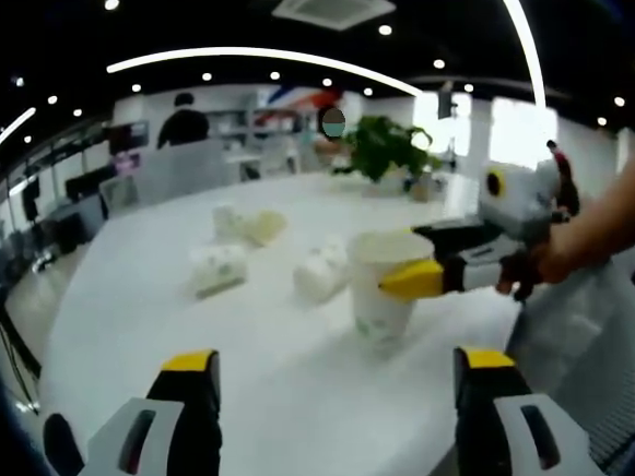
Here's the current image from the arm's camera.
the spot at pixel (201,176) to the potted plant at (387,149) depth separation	0.31 meters
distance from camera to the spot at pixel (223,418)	0.15 meters
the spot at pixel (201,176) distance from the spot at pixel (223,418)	1.13 meters
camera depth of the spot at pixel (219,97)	4.16 meters
